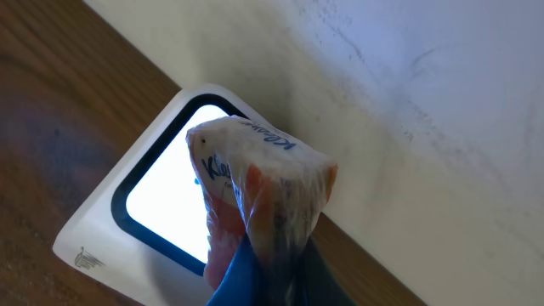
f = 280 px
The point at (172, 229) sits one hundred forty-two millimetres from the camera.
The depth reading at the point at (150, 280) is one hundred forty millimetres.
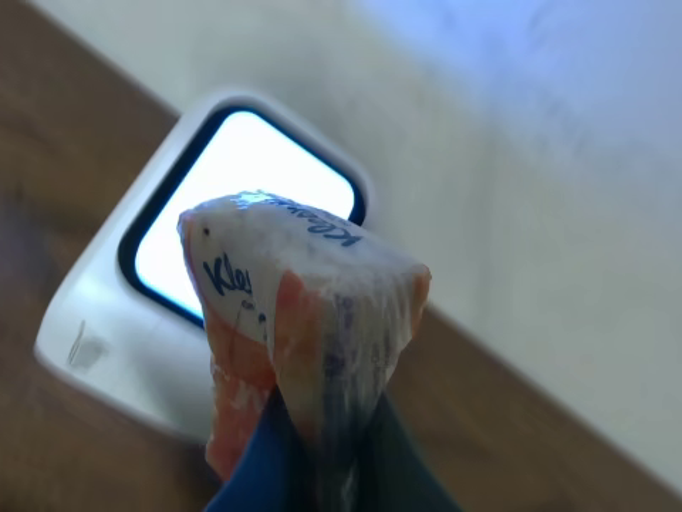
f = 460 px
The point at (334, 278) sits seventy-six millimetres from the camera.
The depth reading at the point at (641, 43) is one hundred sixty-nine millimetres.
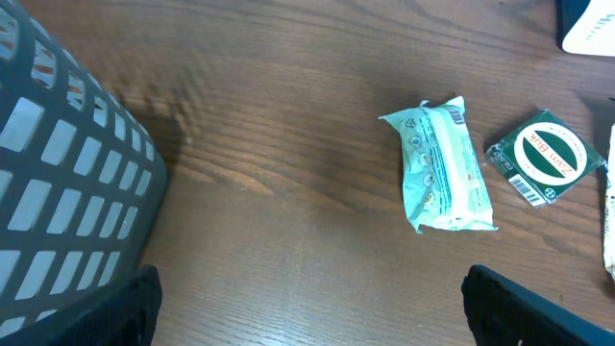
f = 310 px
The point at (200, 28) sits three hundred sixty-five millimetres from the camera.
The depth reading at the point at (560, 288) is two hundred fifty-four millimetres.
